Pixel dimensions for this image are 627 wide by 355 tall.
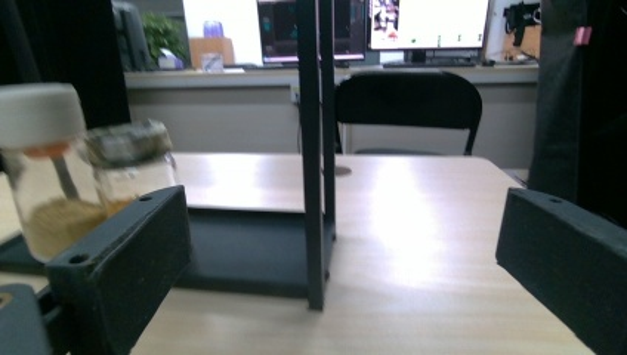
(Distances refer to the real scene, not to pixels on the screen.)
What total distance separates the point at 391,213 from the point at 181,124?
66.68 inches

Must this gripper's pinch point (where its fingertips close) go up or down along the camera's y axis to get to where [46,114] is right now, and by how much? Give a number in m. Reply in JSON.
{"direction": "up", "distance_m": 0.052}

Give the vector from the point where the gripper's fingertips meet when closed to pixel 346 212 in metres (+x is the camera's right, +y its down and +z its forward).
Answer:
(0.035, 0.038, 0.308)

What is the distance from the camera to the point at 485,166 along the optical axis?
582mm

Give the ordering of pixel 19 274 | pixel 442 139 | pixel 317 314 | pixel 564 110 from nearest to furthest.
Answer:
pixel 317 314
pixel 19 274
pixel 564 110
pixel 442 139

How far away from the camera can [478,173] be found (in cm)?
54.3

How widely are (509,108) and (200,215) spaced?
5.473ft

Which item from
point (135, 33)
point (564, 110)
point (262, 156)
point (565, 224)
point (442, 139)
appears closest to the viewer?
point (565, 224)

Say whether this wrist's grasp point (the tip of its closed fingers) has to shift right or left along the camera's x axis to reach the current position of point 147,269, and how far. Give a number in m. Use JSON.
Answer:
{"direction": "left", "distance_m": 0.047}

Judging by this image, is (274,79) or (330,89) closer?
(330,89)

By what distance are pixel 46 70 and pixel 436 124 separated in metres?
1.48

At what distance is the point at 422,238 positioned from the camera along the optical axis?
1.163 ft

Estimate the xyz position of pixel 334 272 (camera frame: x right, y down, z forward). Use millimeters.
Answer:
(21, 89, 302)

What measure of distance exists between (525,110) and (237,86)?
146.3 cm

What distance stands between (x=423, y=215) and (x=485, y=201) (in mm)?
101

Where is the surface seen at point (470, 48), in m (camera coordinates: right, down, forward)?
(0.863, -0.709, 1.749)

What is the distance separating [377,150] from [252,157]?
2.970 ft

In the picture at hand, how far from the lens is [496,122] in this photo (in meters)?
1.61

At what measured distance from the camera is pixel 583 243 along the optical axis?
69 mm

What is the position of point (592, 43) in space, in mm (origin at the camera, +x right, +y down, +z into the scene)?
(989, -476, 1135)

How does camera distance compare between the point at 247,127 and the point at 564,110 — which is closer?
the point at 564,110

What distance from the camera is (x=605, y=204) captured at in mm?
1218

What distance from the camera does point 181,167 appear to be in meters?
0.62

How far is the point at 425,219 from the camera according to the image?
0.40 meters

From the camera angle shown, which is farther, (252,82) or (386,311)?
(252,82)

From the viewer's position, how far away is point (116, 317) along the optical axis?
0.204ft

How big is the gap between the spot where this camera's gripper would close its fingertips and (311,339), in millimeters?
163
